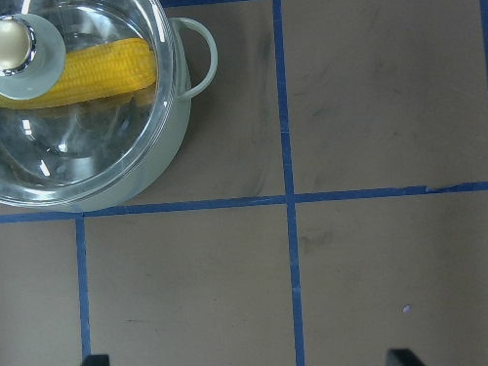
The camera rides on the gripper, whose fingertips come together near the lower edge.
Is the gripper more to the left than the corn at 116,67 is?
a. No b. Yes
a
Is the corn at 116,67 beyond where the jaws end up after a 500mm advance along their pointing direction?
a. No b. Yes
a
